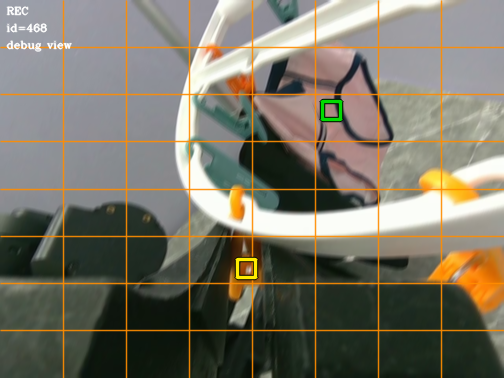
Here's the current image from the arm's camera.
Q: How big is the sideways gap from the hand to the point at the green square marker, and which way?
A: About 6.0 cm right, I think.
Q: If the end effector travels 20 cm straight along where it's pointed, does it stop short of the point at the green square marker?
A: No
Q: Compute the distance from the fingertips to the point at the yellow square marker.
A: Roughly 2.0 cm.
